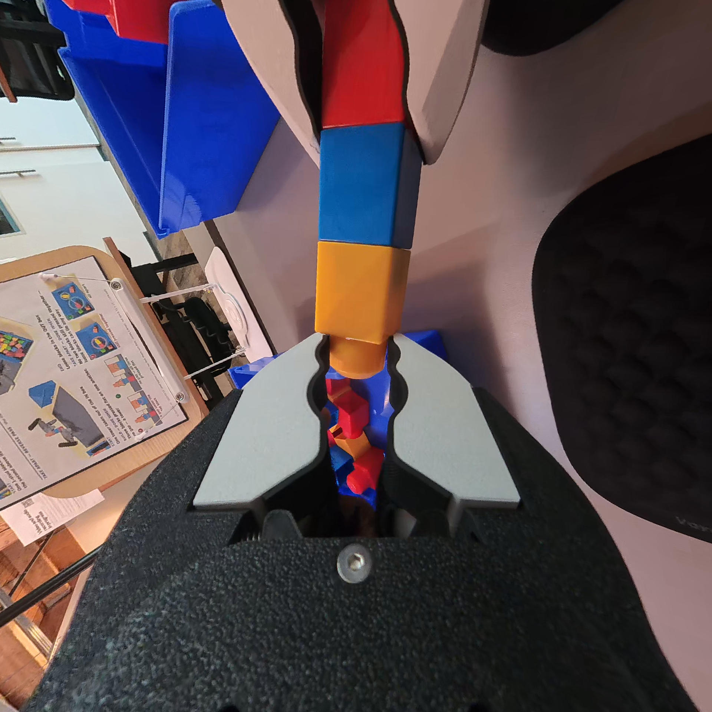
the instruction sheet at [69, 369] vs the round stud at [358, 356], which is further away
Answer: the instruction sheet
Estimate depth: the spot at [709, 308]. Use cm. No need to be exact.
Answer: 11cm
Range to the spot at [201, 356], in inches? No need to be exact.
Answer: 67in
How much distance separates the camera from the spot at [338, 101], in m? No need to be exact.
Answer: 0.10m
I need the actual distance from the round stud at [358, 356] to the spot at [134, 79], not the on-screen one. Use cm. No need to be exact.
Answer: 48cm
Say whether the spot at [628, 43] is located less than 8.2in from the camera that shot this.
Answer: yes
